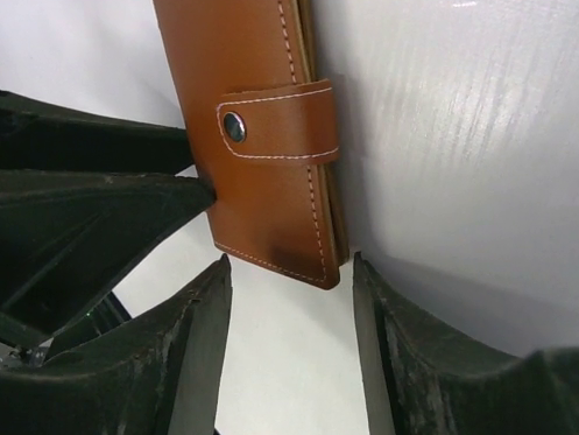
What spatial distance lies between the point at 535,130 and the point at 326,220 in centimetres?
6.0

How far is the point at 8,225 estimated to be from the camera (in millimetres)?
147

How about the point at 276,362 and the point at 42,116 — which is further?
the point at 276,362

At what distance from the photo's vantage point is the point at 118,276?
0.175 meters

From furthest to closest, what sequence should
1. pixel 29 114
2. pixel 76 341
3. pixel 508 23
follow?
pixel 76 341 → pixel 29 114 → pixel 508 23

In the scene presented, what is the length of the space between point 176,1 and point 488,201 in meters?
0.113

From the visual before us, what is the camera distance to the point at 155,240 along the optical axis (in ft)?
0.579

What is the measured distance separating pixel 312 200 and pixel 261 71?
3.9 centimetres

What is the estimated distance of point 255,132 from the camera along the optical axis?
13.4cm

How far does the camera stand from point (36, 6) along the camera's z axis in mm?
320

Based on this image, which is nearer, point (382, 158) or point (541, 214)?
point (541, 214)

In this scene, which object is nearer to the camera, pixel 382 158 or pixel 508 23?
pixel 508 23

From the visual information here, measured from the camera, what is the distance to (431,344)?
79 mm

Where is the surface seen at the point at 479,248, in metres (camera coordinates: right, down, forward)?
(0.048, 0.008, 0.112)

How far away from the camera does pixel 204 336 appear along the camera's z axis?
10.7cm

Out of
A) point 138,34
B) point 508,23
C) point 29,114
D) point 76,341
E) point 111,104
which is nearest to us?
point 508,23

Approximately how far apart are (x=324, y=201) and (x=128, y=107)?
0.168 meters

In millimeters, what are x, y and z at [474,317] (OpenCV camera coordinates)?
(50, 27, 121)

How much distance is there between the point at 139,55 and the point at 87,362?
18.6 cm

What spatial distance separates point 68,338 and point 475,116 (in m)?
0.470

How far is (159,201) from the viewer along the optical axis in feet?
0.549

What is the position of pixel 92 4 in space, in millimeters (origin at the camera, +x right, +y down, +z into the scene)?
(-105, -114, 244)

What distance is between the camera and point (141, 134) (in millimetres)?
190
